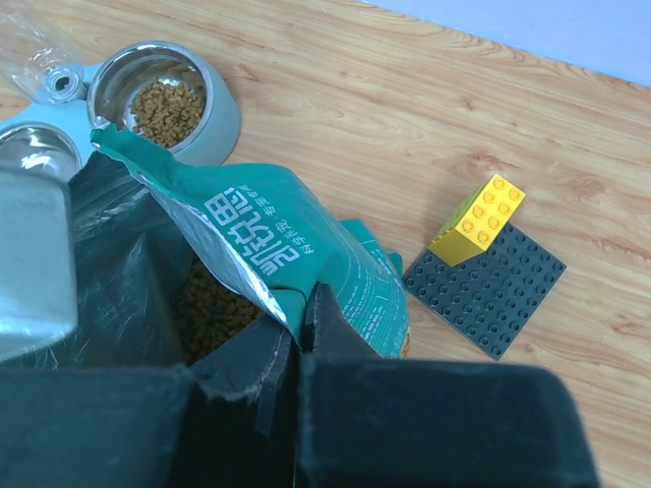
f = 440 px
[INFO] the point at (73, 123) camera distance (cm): 44.8
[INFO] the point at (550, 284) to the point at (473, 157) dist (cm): 16.2
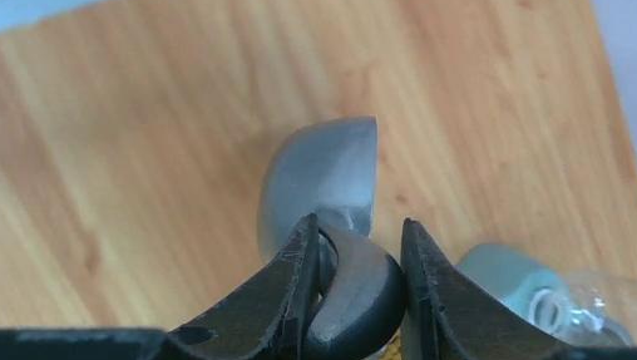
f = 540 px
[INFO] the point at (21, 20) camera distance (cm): 26.8
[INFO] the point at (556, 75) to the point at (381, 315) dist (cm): 39.5
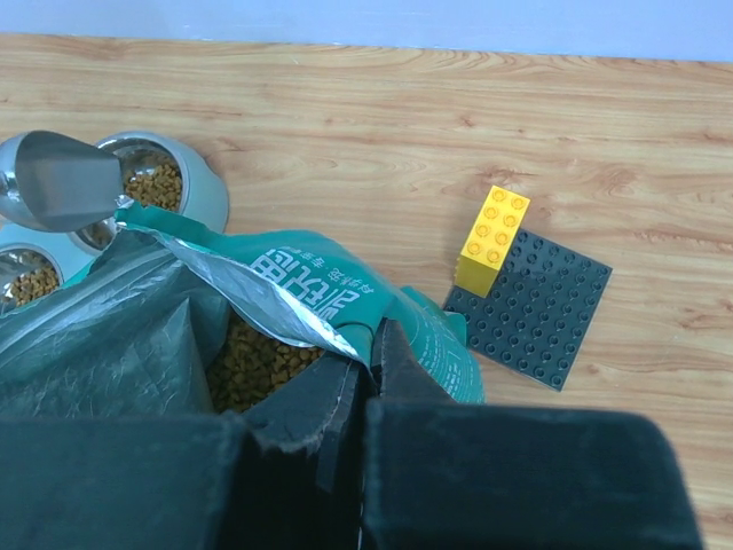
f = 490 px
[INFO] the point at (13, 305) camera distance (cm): 51.4
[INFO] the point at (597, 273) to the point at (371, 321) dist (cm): 38.8
